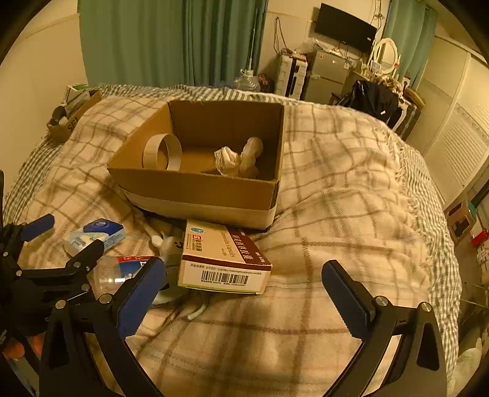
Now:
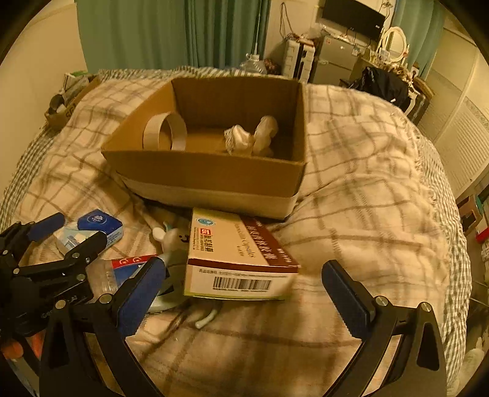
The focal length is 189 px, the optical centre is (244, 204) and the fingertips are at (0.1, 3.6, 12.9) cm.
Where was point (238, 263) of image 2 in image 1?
[221, 260]
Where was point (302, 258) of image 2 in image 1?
[276, 261]
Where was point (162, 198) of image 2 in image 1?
[159, 211]
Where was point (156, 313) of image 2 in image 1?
[153, 307]
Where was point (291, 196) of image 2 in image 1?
[268, 209]
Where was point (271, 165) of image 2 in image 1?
[251, 183]
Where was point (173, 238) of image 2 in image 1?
[170, 244]
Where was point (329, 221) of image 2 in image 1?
[304, 231]
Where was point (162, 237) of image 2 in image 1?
[160, 243]
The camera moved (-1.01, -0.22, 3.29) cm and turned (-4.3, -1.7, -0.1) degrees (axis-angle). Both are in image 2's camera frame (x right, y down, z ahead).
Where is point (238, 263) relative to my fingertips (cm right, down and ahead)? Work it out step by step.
Same point in image 1: (221, 260)
Lens distortion: small
Without the rotation = (221, 260) rotated by (4.3, 1.7, 0.1) degrees = (227, 245)
Shift in y = 245 - 263 = -18 px
Pixels from centre = 245 - 204 = 41 px
Depth = (focal length · move down - pixels from centre · move ahead) / shift = (189 · (-0.22) - 41 · 3.29) / (-18) = (-41.58 - 134.89) / (-18) = -176.47 / (-18) = 9.8 cm
Right of the camera = (x - centre x) · depth / focal length = (238 - 244) · 9.8 / 189 = -0.3 cm
Down from the camera = (y - centre y) · depth / focal length = (263 - 204) · 9.8 / 189 = 3.1 cm
Offset = (right, down, depth) - fingertips = (-0.3, 3.1, 9.8) - (0.1, 3.6, 12.9) = (-0.4, -0.5, -3.1) cm
Between the fingers? maybe
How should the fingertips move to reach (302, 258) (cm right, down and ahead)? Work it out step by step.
Same point in image 1: (276, 261)
Lens distortion: too large to triangulate
Depth by eye ≈ 14.3 cm
Right of the camera ≈ 4.7 cm
Down from the camera ≈ 4.4 cm
Offset = (right, down, depth) - fingertips = (4.7, 4.4, 14.3) - (0.1, 3.6, 12.9) = (4.6, 0.8, 1.4) cm
Between the fingers? maybe
